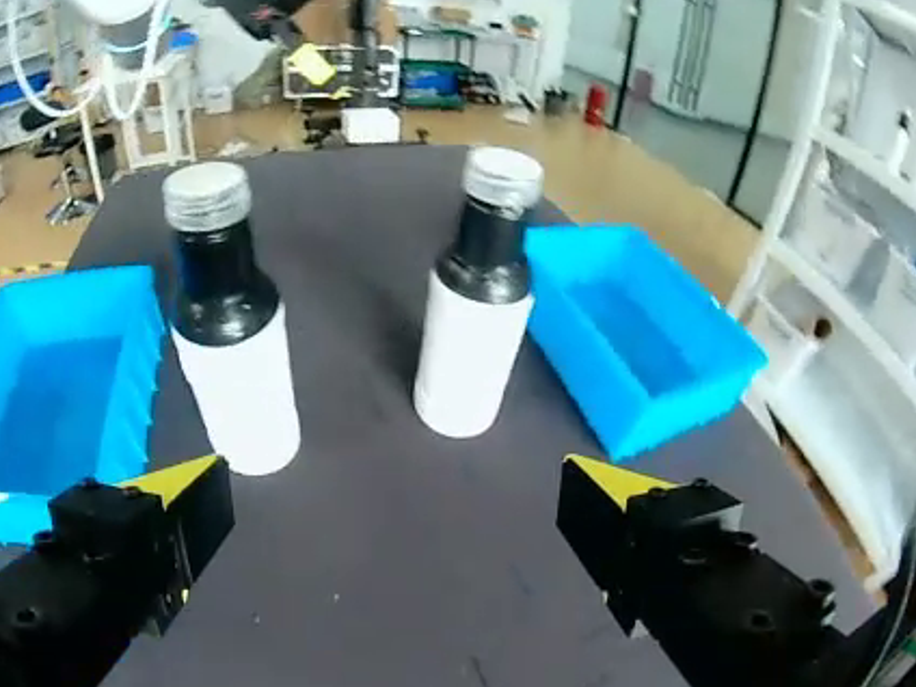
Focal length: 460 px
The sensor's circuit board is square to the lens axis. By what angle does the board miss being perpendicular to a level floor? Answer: 43 degrees
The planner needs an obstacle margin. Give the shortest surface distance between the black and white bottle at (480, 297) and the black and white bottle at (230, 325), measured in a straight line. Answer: 8 centimetres
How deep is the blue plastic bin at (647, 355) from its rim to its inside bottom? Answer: 7 centimetres
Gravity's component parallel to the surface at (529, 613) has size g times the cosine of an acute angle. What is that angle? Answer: 90 degrees
